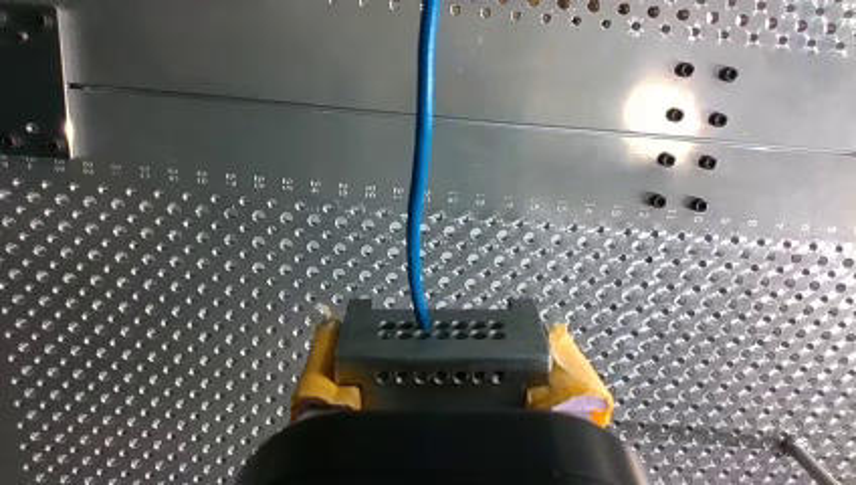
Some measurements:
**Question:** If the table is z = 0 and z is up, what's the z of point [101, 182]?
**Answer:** 0.0 cm

